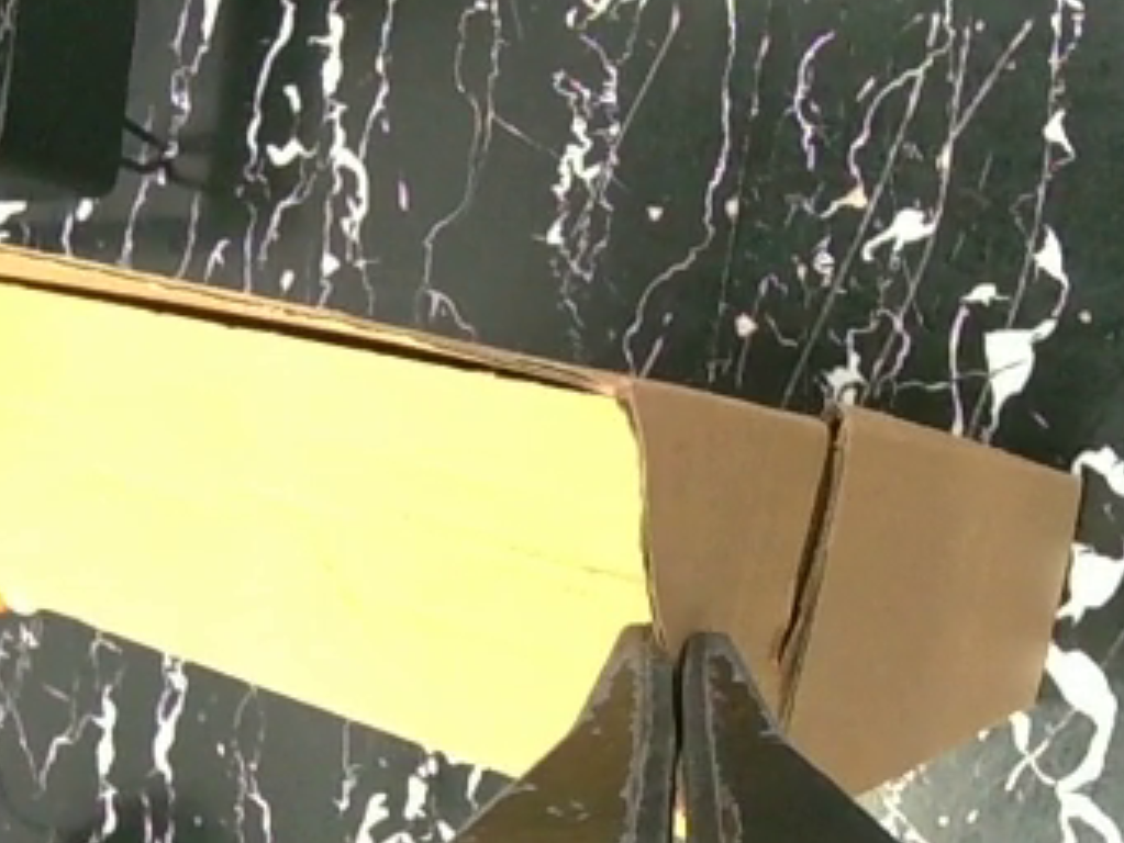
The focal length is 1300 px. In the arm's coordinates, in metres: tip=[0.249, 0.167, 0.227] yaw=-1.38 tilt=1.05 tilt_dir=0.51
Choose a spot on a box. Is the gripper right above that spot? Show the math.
Box: at (397, 525)
Spot straight below the gripper: (889, 642)
Gap right in the image ≈ -0.064 m
Gap up in the image ≈ 0.020 m
Image right, in the arm's axes = (cos(yaw), sin(yaw)) = (cos(-1.38), sin(-1.38)) = (0.190, -0.982)
Image up, in the arm's axes = (-sin(yaw), cos(yaw)) = (0.982, 0.190)
Move = gap right · image right + gap up · image up = -0.064 · (0.190, -0.982) + 0.020 · (0.982, 0.190) = (0.007, 0.067) m
Target = tip + move = (0.249, 0.167) + (0.007, 0.067) = (0.256, 0.234) m
Distance to move = √(0.007² + 0.067²) = 0.067 m
Lined up (within 0.02 m)? 0.067 ≥ 0.02, so no
